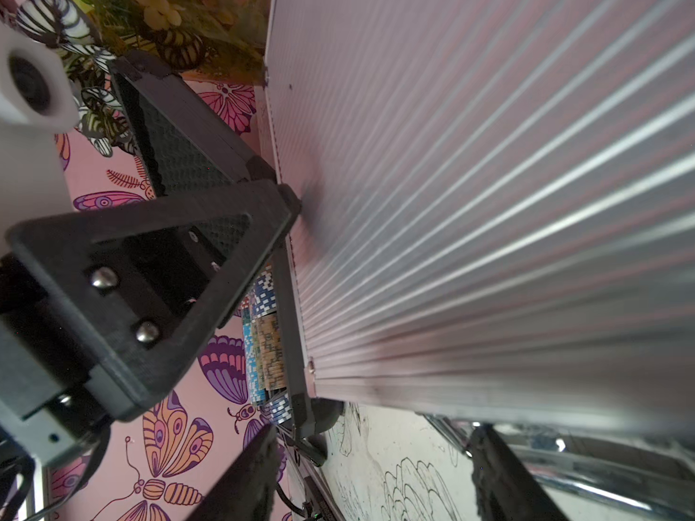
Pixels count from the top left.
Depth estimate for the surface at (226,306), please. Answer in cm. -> 12.2
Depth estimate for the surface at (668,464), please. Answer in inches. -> 3.1
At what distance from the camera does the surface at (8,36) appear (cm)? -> 12.6
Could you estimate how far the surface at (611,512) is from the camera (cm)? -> 9.4
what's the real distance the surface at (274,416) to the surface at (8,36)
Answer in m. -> 0.298
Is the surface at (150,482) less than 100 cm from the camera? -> Yes.
